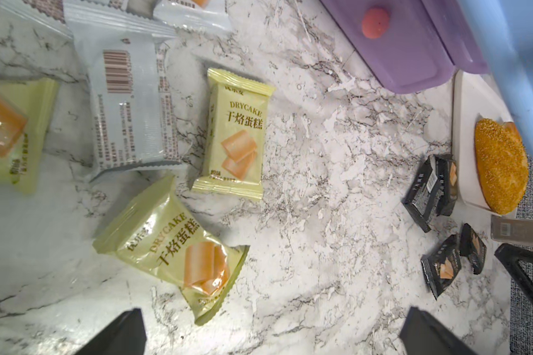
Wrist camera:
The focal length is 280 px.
[INFO] approach-axis distance from fingertips to the purple drawers at [372, 8]: 22.2 centimetres
[INFO] the white cookies at [130, 103] target offset from the jaw tips: 7.5 centimetres left, 4.9 centimetres up, 8.5 centimetres forward
[INFO] sideways offset of the purple drawers at [372, 8] from fingertips: 9.2 centimetres right
